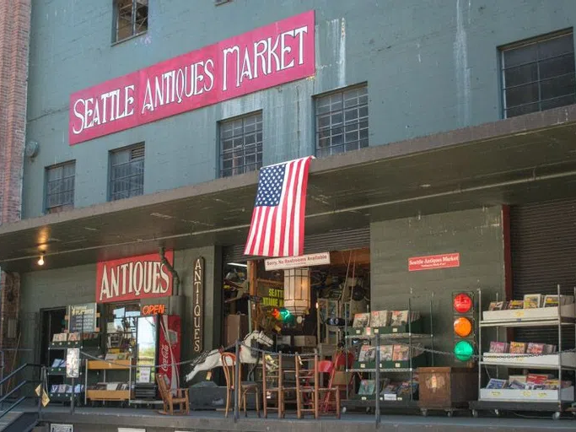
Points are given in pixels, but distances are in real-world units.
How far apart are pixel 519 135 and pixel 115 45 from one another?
11.4 metres

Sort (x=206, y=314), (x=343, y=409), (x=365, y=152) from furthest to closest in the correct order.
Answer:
(x=206, y=314)
(x=343, y=409)
(x=365, y=152)

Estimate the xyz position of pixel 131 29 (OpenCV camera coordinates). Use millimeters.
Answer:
(-3541, -4239, 19983)

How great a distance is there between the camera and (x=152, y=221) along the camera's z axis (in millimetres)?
16421

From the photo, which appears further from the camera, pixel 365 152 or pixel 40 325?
pixel 40 325

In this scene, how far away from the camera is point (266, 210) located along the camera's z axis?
523 inches

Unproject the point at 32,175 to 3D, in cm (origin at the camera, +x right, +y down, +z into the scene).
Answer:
(-616, -97, 2123)

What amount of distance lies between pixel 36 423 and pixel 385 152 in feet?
29.6

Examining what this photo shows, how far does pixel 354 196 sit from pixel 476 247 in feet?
7.37

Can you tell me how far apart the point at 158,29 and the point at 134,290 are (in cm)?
576

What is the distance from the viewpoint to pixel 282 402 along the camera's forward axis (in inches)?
530

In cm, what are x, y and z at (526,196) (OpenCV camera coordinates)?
(376, -31, 1388)

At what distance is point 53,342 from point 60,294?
1.57 meters

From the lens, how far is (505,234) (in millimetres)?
14369

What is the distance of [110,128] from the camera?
64.1 ft

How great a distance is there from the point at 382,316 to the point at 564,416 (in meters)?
3.53

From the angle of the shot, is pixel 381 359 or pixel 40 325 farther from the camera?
pixel 40 325

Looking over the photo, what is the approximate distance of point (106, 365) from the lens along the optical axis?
19.3m

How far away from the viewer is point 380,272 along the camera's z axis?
1588cm

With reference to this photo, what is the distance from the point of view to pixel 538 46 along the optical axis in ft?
44.9

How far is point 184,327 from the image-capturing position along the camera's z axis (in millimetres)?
18608

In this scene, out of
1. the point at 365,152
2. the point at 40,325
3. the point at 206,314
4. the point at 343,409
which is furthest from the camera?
the point at 40,325

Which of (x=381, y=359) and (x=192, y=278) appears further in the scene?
(x=192, y=278)
